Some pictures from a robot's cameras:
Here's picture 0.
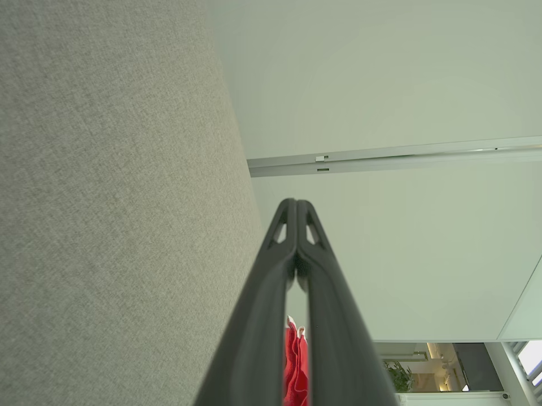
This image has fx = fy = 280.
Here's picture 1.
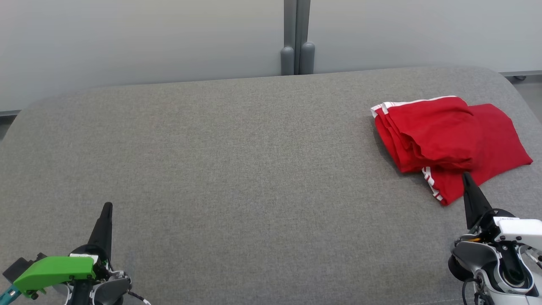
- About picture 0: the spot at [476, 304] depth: 1016 mm
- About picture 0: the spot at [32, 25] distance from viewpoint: 122 mm
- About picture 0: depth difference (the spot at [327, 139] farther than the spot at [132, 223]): 524 mm
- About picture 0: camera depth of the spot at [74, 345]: 145 mm
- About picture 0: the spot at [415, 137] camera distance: 672 mm
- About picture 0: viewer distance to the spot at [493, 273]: 922 mm
